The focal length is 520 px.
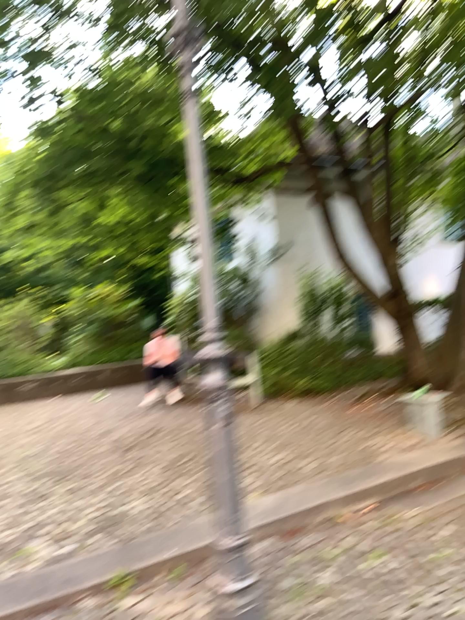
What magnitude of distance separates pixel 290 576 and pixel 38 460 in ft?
10.2

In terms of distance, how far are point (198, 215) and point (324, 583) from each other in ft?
6.38

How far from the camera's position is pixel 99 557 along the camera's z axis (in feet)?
9.53

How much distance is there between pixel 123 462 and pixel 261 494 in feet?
4.93

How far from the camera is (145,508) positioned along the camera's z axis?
141 inches

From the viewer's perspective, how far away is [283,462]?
4.50 metres

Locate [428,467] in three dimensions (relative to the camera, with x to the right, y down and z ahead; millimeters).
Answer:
(1689, 1406, 4441)

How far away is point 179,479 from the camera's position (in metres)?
4.14

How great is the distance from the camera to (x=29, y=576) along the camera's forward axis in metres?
2.69

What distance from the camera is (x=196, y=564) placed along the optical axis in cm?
288

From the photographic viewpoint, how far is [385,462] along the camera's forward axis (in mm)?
4422

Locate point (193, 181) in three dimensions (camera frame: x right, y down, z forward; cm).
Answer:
(-15, -50, 212)

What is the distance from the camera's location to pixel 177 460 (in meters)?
4.66

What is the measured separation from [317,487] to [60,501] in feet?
6.26

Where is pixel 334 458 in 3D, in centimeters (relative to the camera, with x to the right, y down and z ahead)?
(91, 137, 458)

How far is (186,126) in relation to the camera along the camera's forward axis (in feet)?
7.02
